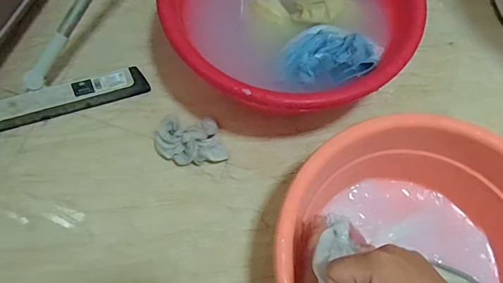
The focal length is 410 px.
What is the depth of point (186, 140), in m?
0.580
